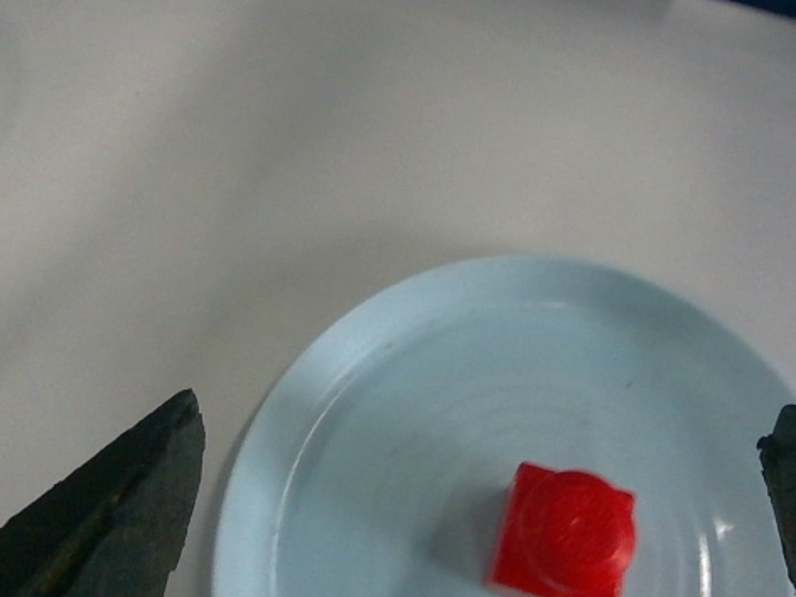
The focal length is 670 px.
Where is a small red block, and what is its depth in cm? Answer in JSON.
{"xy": [564, 538], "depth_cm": 15.3}
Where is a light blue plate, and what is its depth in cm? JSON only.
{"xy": [430, 422], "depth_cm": 21.7}
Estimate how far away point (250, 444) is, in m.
0.198
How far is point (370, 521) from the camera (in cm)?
20.2
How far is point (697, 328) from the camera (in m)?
0.221
